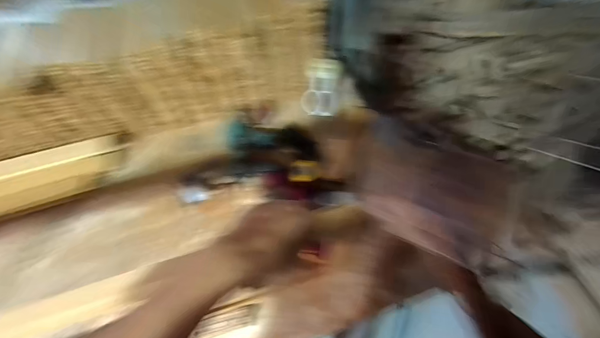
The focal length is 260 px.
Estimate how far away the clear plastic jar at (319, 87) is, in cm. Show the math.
Edges: (321, 58), (321, 116)
Real size ≈ 16.8 cm
Apparent size = 116 - 58 = 58 px
Distance from the camera = focal length × real size / apparent size = 260 × 16.8 / 58 = 75.3 cm
